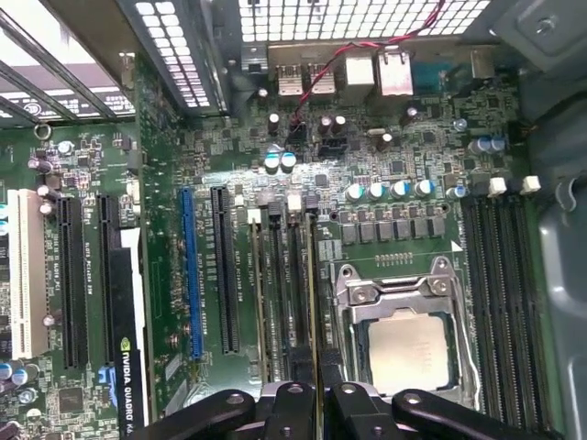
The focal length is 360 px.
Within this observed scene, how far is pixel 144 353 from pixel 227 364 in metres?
0.08

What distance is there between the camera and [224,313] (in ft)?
0.65

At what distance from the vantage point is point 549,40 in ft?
0.52

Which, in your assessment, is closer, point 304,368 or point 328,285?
point 304,368

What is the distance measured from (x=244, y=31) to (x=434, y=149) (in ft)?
0.41

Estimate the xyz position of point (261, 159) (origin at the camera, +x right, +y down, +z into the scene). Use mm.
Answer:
(-18, -37, 209)

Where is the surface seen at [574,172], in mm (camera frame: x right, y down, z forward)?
(150, -28, 191)

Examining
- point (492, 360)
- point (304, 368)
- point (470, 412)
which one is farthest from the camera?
point (492, 360)

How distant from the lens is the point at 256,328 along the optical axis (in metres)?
0.20

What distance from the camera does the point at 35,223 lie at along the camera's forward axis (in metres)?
0.19

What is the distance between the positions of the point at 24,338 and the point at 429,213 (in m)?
0.23

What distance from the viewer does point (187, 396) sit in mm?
176

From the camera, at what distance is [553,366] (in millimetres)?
208

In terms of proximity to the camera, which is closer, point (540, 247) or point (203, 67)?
point (203, 67)

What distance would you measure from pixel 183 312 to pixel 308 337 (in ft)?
0.23

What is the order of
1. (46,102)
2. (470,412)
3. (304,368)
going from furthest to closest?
(46,102)
(304,368)
(470,412)

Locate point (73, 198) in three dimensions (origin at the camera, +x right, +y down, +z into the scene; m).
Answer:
(-0.119, -0.014, 0.195)

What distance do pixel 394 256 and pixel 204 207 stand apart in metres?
0.11

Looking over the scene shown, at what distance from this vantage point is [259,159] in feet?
0.69

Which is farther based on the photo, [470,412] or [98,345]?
[98,345]

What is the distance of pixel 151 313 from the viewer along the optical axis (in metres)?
0.13

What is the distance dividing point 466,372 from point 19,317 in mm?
239

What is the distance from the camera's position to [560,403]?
207 millimetres
